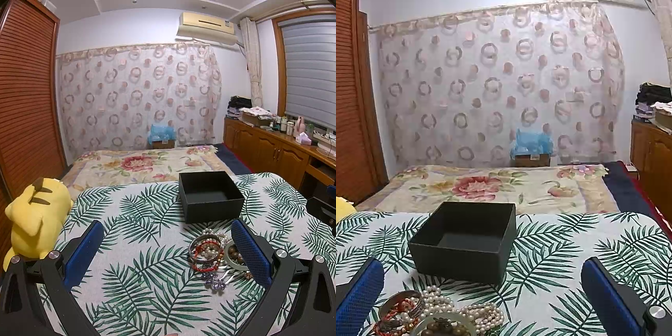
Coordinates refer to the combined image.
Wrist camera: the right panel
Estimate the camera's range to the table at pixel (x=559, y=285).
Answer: About 28.2 cm.
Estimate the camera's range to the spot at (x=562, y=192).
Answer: About 121.2 cm.
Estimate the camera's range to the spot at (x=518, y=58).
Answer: About 203.0 cm.
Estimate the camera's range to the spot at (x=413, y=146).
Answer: About 232.4 cm.
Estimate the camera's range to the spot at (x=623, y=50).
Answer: About 188.4 cm.
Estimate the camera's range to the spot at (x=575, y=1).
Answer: About 178.4 cm.
